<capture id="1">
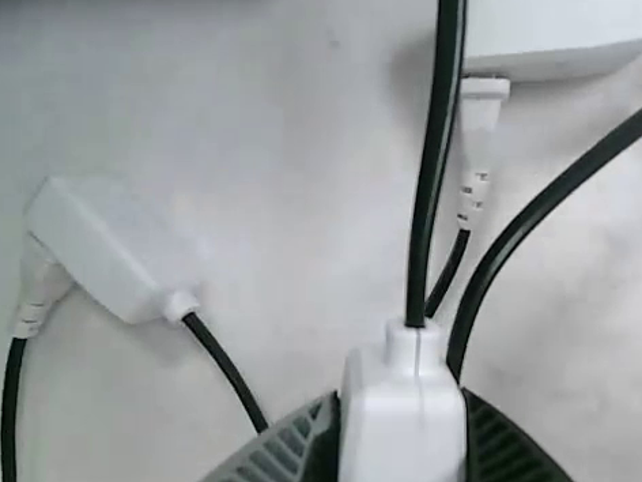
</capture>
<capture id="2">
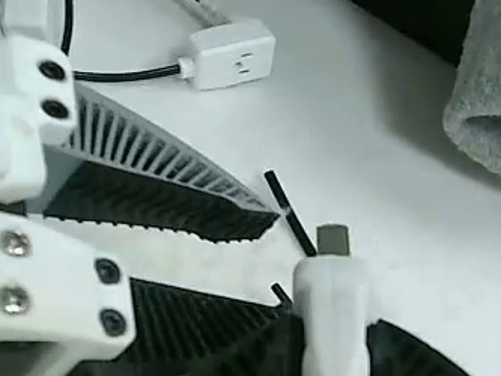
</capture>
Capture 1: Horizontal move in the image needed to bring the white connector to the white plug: left.
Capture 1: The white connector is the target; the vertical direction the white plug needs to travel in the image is up.
